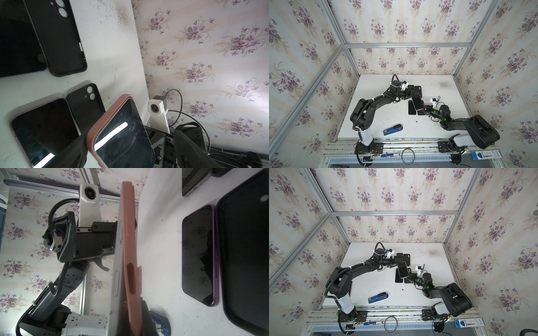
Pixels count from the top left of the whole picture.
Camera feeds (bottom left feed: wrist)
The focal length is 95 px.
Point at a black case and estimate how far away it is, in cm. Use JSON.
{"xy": [247, 255], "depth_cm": 10.3}
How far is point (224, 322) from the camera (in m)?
0.124
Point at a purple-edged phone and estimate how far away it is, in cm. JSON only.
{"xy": [199, 255], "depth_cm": 16.1}
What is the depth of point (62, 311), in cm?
37.3
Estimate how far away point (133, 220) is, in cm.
8.5
